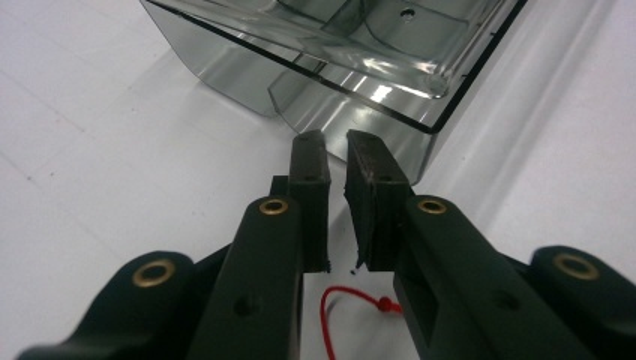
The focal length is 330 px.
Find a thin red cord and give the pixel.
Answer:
(386, 305)

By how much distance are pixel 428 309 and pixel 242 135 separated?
0.104 meters

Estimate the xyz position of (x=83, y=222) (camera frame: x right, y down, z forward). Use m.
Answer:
(-0.096, 0.017, 0.132)

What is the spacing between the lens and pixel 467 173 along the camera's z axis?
0.398 ft

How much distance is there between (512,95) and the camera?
13.4 centimetres

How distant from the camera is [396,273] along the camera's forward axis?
81 mm

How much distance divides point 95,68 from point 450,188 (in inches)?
7.37

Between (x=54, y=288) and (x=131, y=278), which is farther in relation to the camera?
(x=54, y=288)

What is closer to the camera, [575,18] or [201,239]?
[201,239]

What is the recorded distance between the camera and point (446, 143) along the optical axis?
128 mm

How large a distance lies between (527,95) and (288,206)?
0.384ft

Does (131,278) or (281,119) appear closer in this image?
(131,278)

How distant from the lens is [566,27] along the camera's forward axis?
0.146 m

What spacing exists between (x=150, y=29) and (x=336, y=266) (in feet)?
0.550

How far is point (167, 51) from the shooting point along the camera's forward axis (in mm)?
172

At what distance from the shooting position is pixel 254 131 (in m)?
0.142

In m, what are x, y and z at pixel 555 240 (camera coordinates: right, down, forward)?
(0.079, 0.020, 0.107)

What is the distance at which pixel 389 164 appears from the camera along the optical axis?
86 mm
